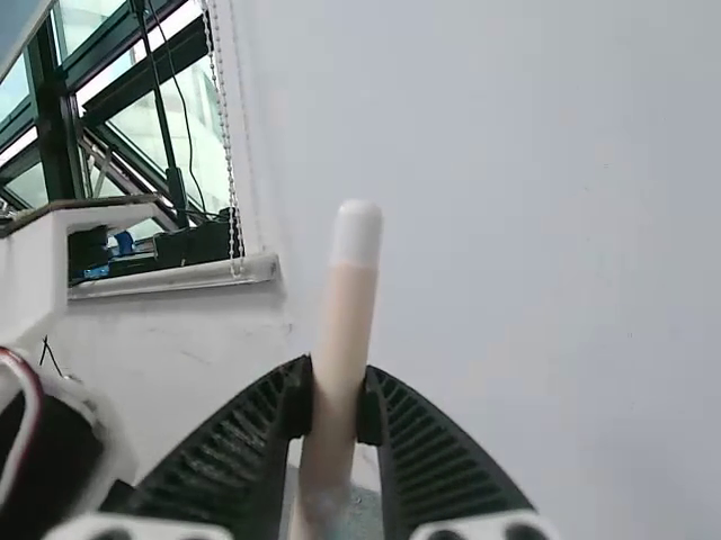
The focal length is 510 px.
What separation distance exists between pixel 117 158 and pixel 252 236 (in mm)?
936

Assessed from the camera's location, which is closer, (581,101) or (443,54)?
(581,101)

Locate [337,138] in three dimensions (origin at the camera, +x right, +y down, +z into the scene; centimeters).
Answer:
(-3.5, -13.2, 50.9)

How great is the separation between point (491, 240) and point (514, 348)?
91 mm

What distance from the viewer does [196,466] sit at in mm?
88

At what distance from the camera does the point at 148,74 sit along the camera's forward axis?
111.3cm

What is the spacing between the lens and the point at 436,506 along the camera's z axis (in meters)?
0.08

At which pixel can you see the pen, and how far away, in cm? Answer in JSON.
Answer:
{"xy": [344, 321], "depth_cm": 12.2}

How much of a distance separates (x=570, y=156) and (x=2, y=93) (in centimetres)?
177.9

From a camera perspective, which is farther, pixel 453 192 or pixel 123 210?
pixel 453 192

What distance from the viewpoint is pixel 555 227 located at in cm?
38.3

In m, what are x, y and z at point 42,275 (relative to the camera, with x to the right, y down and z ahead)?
(-0.088, 0.001, 0.136)

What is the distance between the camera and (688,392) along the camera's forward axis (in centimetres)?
34.1

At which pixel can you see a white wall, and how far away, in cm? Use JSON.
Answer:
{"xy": [541, 169], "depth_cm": 38.5}

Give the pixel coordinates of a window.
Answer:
[125,125]

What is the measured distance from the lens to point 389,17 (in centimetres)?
45.7

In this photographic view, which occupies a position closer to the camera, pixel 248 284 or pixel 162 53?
pixel 248 284

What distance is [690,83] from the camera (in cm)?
32.0

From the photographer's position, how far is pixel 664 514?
36.2 cm

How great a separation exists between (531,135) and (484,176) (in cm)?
4.7
